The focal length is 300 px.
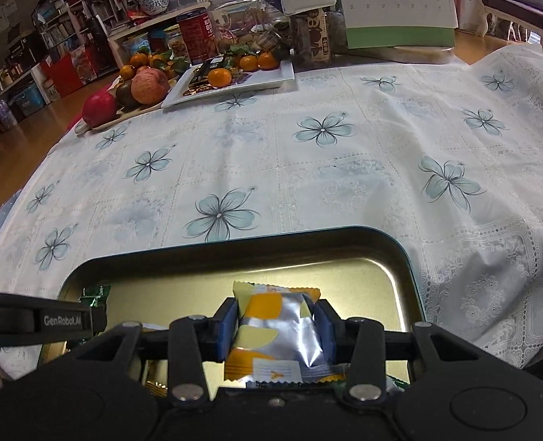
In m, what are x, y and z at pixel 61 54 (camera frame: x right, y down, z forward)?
(-2.161, -1.723, 2.193)

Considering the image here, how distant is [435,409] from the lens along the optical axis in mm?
44

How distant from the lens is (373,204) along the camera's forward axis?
0.277 meters

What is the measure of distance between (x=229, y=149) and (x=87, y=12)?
9.856ft

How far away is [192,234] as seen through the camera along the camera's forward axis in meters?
0.298

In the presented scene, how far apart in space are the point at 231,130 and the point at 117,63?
248.4cm

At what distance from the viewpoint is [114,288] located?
0.866 feet

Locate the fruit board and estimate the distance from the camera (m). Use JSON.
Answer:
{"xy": [108, 121], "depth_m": 0.556}

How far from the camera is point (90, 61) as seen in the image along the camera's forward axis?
212.3 centimetres

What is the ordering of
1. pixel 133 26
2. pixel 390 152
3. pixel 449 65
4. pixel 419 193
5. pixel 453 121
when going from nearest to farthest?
pixel 419 193 < pixel 390 152 < pixel 453 121 < pixel 449 65 < pixel 133 26

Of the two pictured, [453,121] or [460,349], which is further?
[453,121]

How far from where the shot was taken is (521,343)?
19.3 cm

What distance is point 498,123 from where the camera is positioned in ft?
1.119

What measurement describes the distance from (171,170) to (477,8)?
259.1cm

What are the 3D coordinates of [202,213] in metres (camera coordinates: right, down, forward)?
(-0.073, -0.008, 0.316)

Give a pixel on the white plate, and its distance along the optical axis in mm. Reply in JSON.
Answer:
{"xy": [283, 75], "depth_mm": 492}

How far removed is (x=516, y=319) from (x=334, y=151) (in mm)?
272

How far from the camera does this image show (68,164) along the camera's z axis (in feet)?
1.604

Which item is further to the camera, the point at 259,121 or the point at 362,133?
the point at 259,121
